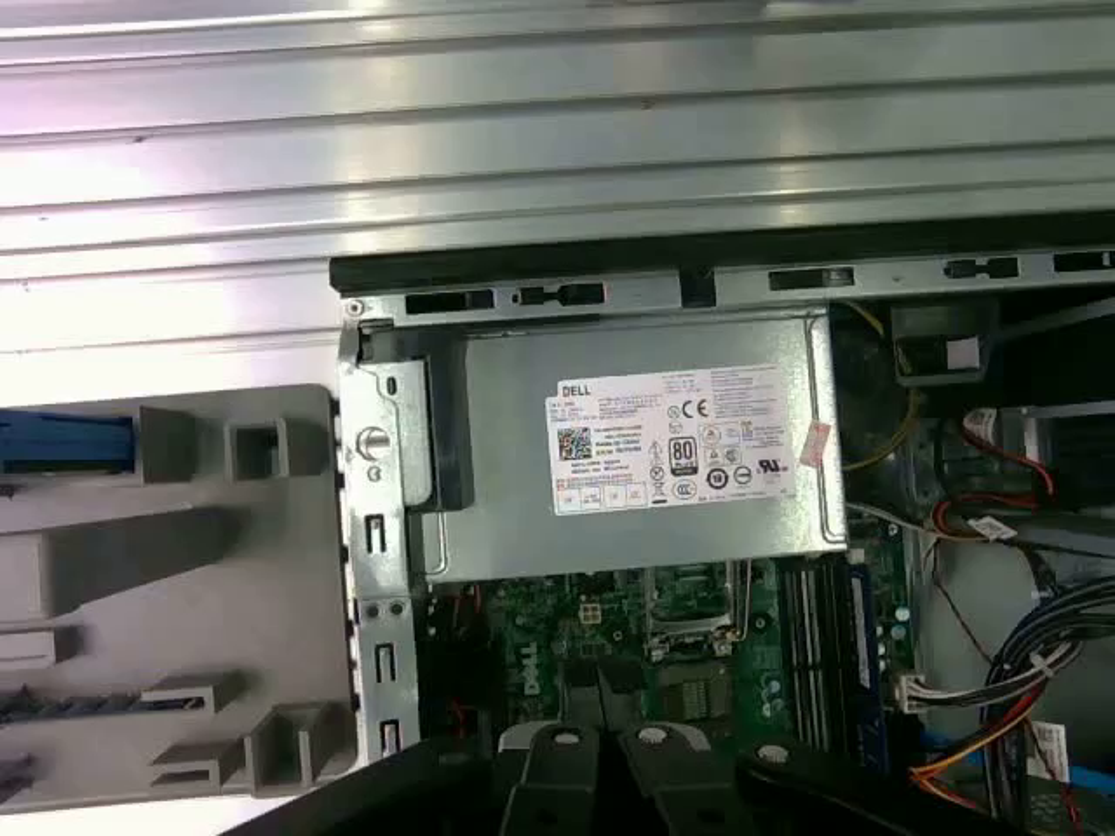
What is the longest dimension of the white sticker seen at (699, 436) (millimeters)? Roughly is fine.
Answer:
76 millimeters or so.
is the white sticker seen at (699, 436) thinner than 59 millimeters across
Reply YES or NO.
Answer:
YES.
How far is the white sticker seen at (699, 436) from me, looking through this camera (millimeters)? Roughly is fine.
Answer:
Maybe 221 millimeters.
